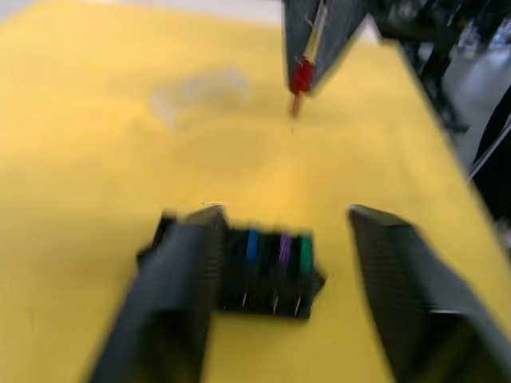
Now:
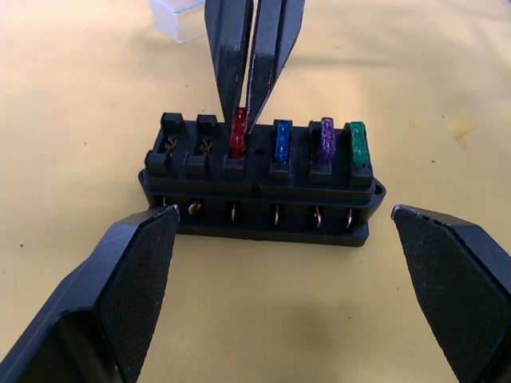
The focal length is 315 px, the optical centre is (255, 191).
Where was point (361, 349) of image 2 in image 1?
out of view
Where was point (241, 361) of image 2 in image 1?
out of view
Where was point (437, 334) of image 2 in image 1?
on the gripper
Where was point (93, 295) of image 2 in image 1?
on the gripper
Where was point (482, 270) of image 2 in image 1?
on the gripper
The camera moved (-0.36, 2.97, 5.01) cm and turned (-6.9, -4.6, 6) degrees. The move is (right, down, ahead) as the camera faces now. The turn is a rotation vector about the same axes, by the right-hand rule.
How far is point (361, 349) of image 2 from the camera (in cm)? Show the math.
In image 1: out of view, so can't triangulate
Depth ≈ 11.2 cm
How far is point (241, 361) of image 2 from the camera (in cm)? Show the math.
In image 1: out of view, so can't triangulate
Depth ≈ 11.0 cm
